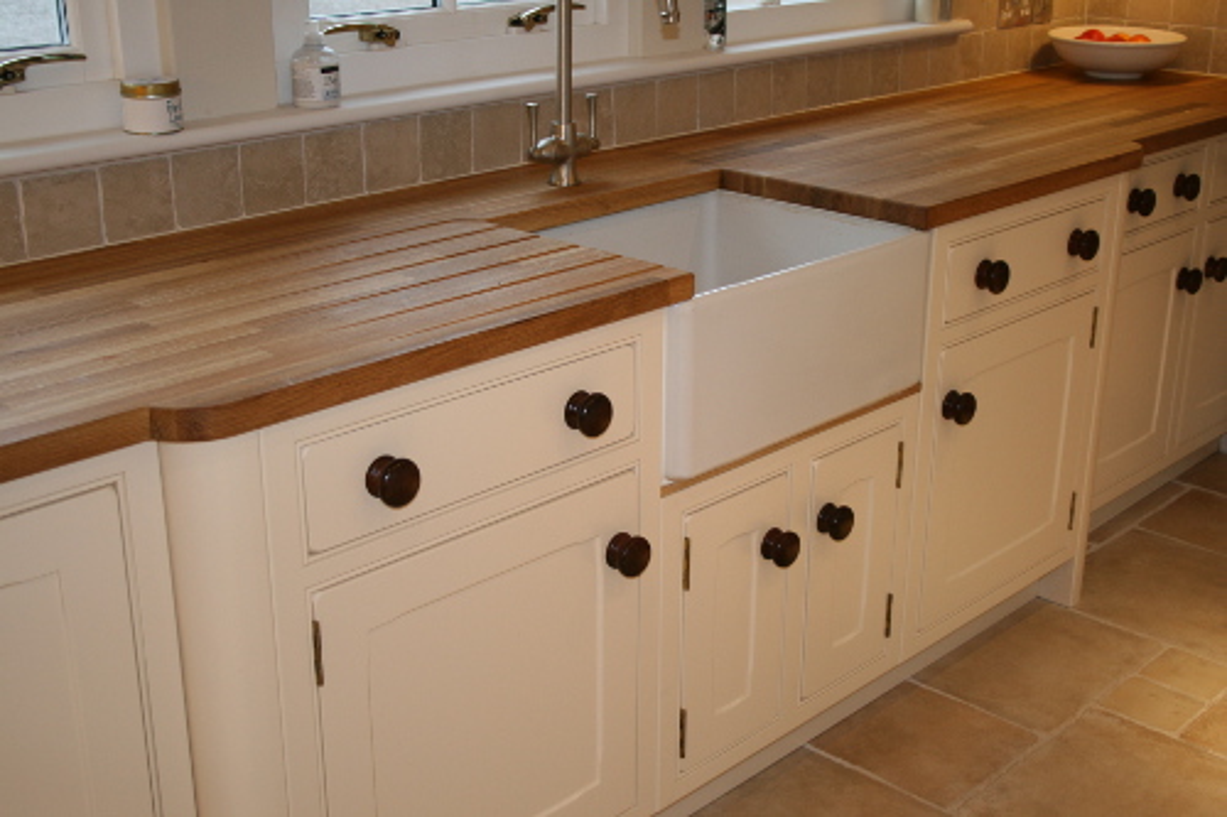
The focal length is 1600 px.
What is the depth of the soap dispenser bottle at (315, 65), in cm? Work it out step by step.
Edges: (312, 20), (319, 109)
Actual size ≈ 13.0 cm
Size in pixels = √((319 - 312)² + (109 - 20)²) = 89 px
Depth = focal length · actual size / size in pixels = 1600 · 13.0 / 89 = 233.7 cm
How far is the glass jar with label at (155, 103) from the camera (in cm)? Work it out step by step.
Edges: (121, 107), (182, 108)
Actual size ≈ 8.2 cm
Size in pixels = √((182 - 121)² + (108 - 107)²) = 61 px
Depth = focal length · actual size / size in pixels = 1600 · 8.2 / 61 = 215.1 cm
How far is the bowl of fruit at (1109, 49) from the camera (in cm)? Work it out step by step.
Edges: (1050, 41), (1186, 41)
Actual size ≈ 30.6 cm
Size in pixels = 1186 - 1050 = 136 px
Depth = focal length · actual size / size in pixels = 1600 · 30.6 / 136 = 360.0 cm
